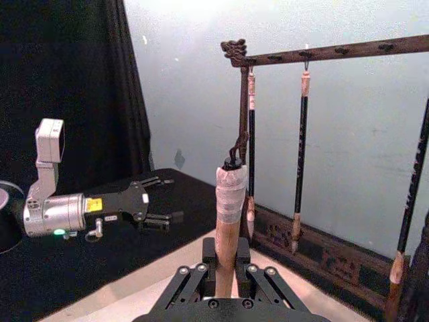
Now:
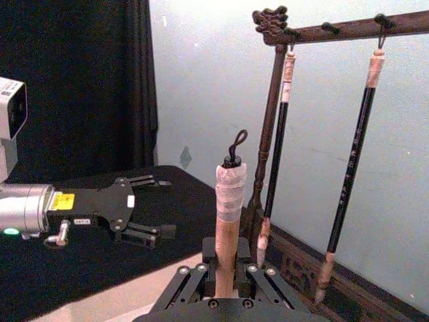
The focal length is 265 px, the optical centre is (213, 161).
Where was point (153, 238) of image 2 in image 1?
[167, 223]
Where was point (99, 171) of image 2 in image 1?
[102, 182]
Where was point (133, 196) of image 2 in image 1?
[146, 194]
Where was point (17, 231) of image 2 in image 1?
[63, 231]
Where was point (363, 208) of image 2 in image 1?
[328, 181]
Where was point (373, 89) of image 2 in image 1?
[306, 97]
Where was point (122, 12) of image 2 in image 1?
[104, 35]
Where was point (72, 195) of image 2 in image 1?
[100, 199]
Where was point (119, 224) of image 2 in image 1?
[140, 216]
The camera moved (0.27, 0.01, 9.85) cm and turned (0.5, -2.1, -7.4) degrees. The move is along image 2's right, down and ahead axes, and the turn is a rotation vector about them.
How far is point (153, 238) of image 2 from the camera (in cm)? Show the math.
Match in image 1: (167, 223)
Lens distortion: small
Corrected for the turn = (167, 223) rotated by (-0.5, 2.1, 7.4) degrees = (169, 219)
Disparity in y = 219 - 238 = -19 px
Pixels from centre = 219 - 161 = 58 px
Depth = (focal length * move down - pixels from centre * move ahead) / disparity = (265 * 0.01 - 58 * 9.85) / (-19) = (2.65 - 571.3) / (-19) = -568.65 / (-19) = 29.9 cm
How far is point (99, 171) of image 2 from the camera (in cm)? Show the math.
Match in image 1: (102, 182)
Lens distortion: small
Corrected for the turn = (102, 182) rotated by (-0.5, 2.1, 7.4) degrees = (111, 170)
Disparity in x = 111 - 99 = 12 px
Pixels from centre = 111 - 213 = -102 px
Depth = (focal length * move right - pixels from centre * move ahead) / disparity = (265 * 0.27 - (-102) * 9.85) / 12 = (71.55 - (-1004.7)) / 12 = 1076.25 / 12 = 89.7 cm
